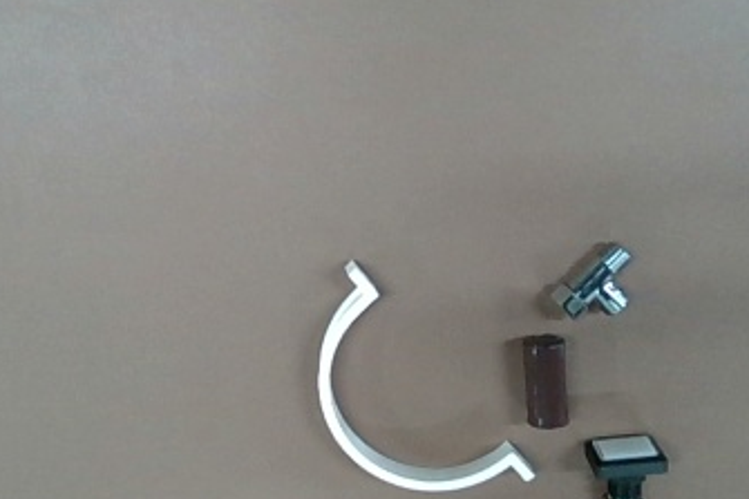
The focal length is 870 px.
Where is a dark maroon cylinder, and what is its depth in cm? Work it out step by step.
Location: (544, 352)
Opposite edges: (542, 336), (548, 428)
Size in the image = sqrt((548 - 542)**2 + (428 - 336)**2) = 92 px
Actual size ~ 6.5 cm
Depth = focal length * actual size / size in the image = 870 * 6.5 / 92 = 61.5 cm
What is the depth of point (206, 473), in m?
0.635
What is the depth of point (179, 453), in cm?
63.2
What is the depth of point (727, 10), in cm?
58.0
